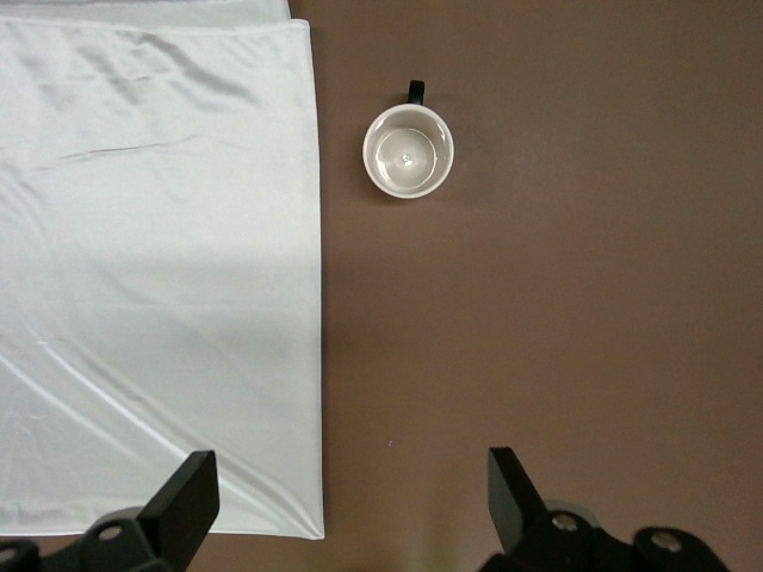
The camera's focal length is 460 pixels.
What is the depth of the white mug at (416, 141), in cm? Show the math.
Physical size ≈ 10.6 cm
Edges: (376, 184), (440, 117)
Size in the image = √((440 - 376)² + (184 - 117)²) = 93 px
Depth = focal length × physical size / size in the image = 460 × 10.6 / 93 = 52.4 cm
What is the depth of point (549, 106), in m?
0.547
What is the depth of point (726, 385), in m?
0.604
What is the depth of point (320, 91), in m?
0.551
